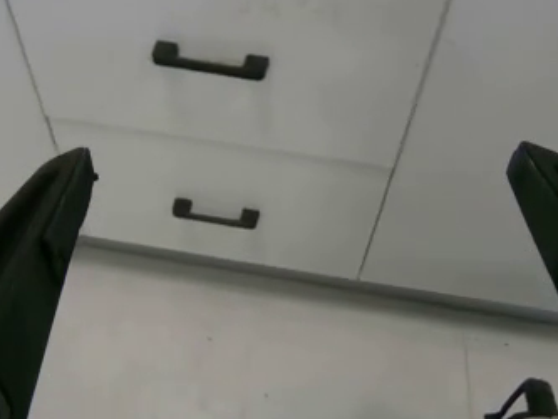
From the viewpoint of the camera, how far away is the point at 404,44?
43.1 cm

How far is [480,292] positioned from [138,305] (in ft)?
1.45

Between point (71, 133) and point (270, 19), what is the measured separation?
0.822 feet

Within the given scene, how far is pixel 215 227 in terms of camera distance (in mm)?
643

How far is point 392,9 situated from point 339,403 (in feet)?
1.59

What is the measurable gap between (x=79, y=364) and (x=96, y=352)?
0.02 meters

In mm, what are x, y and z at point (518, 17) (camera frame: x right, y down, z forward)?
(176, -141, 402)

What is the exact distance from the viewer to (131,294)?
0.75 m

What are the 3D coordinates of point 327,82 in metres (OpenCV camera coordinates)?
(0.042, -0.107, 0.468)

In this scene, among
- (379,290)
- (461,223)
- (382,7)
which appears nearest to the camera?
(382,7)

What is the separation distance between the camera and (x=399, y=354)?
0.74 meters

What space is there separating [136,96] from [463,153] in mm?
307

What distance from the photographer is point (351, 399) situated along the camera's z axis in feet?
2.29

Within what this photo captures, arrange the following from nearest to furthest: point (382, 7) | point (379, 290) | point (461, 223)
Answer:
point (382, 7) < point (461, 223) < point (379, 290)

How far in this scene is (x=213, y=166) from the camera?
56.6cm

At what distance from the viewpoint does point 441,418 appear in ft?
2.29

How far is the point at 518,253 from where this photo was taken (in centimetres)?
61.0

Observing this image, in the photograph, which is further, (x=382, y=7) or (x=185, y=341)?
(x=185, y=341)

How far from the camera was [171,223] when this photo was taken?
0.65m

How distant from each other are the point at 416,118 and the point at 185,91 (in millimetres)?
208

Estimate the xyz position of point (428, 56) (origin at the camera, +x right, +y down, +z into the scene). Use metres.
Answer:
(0.119, -0.122, 0.436)

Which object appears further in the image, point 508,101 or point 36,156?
point 36,156
